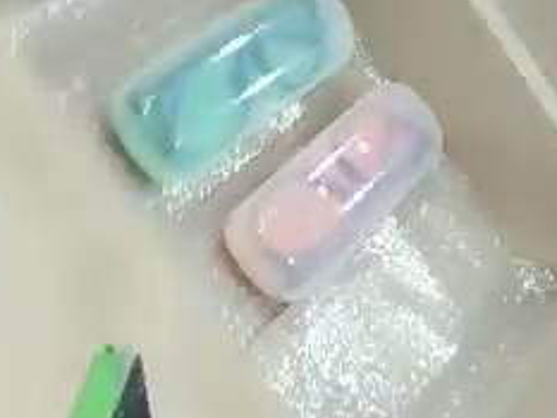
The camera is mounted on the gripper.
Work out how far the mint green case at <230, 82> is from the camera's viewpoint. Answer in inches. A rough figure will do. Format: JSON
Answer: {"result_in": 18}
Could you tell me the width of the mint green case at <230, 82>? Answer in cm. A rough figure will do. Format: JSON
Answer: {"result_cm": 6}
